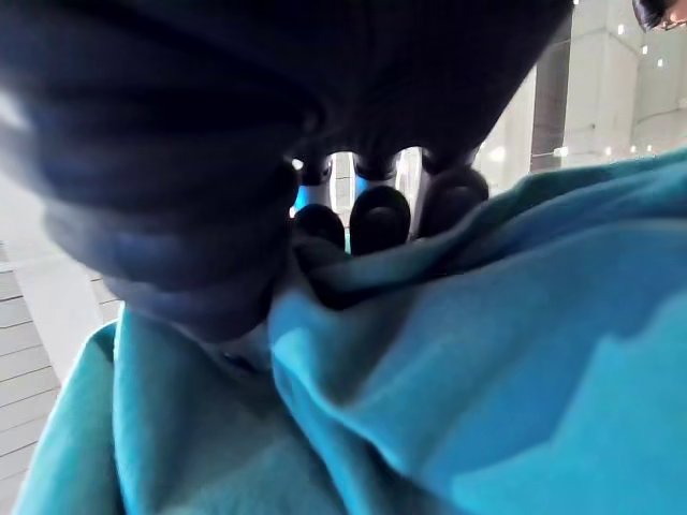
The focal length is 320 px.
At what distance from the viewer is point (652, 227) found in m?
0.06

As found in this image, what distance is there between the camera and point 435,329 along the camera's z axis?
6.7 cm

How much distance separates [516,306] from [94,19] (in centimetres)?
7.6

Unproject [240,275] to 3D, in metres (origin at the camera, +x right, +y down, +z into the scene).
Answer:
(-0.019, 0.001, 0.066)

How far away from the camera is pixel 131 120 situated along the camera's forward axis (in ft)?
0.13

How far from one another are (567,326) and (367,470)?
4.9cm

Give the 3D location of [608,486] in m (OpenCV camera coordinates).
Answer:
(0.048, 0.038, 0.055)

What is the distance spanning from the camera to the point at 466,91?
0.212 ft

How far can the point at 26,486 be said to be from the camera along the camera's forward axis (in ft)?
0.22

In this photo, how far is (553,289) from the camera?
0.07 meters

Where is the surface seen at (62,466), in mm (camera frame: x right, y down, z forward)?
(-55, 39, 64)

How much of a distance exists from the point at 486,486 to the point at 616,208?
0.207ft

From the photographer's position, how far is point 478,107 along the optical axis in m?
0.07

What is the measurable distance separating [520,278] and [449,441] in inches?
1.41

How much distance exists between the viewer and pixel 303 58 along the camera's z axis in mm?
46

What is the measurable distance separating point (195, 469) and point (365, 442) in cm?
3.5

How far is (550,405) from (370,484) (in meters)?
0.04

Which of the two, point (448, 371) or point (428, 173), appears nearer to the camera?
point (448, 371)

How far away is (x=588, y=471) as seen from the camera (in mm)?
56

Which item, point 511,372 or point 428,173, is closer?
point 511,372

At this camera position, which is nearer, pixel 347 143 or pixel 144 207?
pixel 144 207
